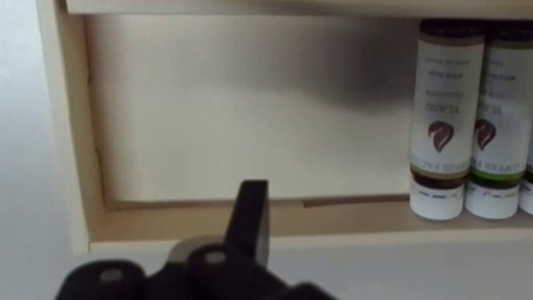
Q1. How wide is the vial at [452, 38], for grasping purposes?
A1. 23 millimetres

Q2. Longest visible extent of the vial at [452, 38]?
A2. 81 millimetres

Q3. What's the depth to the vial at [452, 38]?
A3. 209 millimetres

